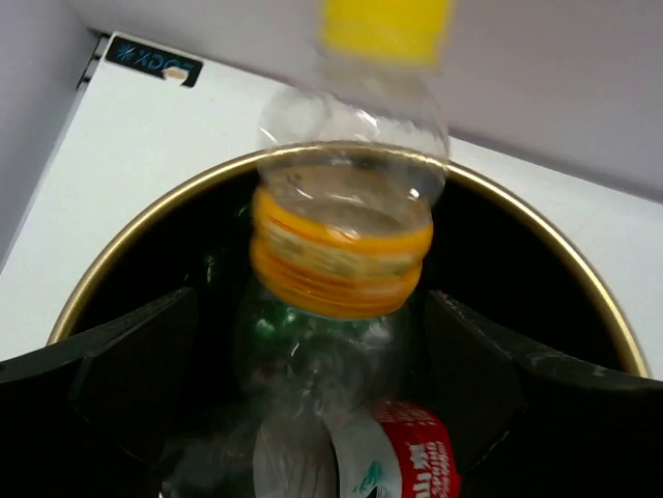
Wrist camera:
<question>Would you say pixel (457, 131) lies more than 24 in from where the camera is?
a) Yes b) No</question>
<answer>b)</answer>
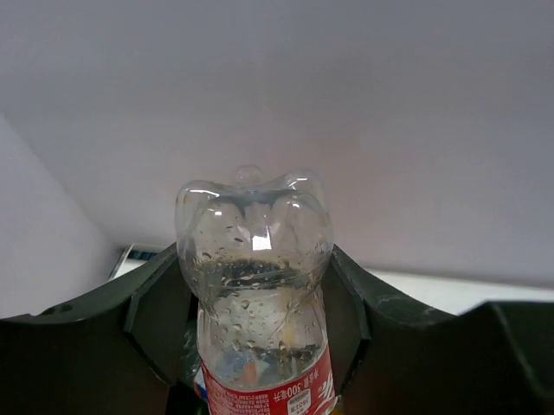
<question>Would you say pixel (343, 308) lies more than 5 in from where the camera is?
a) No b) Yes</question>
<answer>a)</answer>
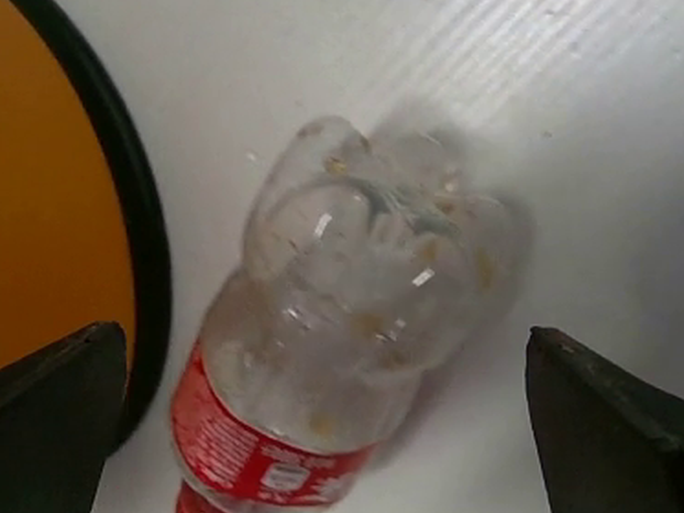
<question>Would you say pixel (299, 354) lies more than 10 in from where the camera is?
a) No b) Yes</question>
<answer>a)</answer>
